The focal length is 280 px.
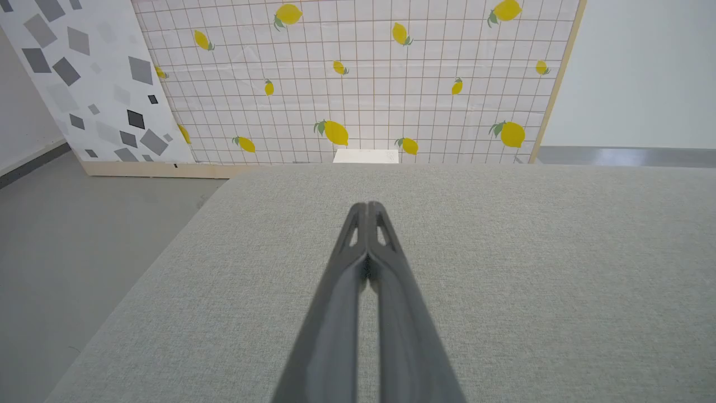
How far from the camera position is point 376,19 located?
2.408 ft

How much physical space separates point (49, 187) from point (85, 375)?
57.88 inches

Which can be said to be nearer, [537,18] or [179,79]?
[537,18]

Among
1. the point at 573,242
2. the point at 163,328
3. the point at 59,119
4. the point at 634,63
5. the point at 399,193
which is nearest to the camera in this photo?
the point at 163,328

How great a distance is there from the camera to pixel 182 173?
1.095 m

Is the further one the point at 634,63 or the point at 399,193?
the point at 634,63

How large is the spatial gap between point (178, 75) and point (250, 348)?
3.115ft

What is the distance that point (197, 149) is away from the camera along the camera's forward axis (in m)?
1.019

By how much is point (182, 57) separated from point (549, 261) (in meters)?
1.040

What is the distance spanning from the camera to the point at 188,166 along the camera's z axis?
3.514ft

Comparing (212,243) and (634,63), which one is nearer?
(212,243)

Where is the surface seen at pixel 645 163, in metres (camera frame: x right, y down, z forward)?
(1.193, -0.108, 1.050)

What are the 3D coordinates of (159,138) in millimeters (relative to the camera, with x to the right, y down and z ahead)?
(-731, -192, 1003)

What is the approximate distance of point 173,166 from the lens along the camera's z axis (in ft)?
3.540

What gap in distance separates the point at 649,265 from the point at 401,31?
0.733 m

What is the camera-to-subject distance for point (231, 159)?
1033 millimetres

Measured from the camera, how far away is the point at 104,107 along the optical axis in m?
0.948

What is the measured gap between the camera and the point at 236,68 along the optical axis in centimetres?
83.7

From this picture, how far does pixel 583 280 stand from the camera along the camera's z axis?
23.7 centimetres

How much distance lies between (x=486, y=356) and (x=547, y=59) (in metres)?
0.861

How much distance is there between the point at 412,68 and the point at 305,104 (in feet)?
1.148

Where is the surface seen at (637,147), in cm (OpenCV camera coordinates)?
(113.4, -16.8, 103.0)

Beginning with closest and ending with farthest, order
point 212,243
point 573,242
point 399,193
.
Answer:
point 573,242 < point 212,243 < point 399,193
